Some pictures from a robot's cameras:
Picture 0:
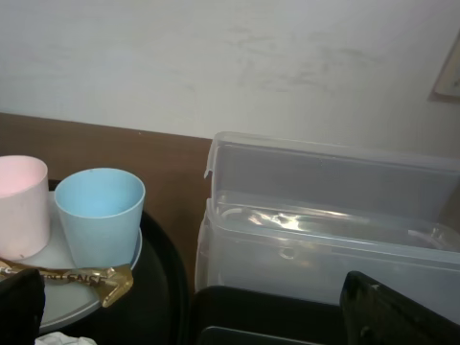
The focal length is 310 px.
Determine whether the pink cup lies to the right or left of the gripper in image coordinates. left
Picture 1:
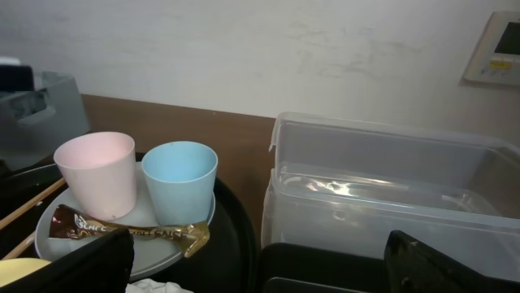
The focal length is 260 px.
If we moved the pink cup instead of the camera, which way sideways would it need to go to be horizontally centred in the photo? right
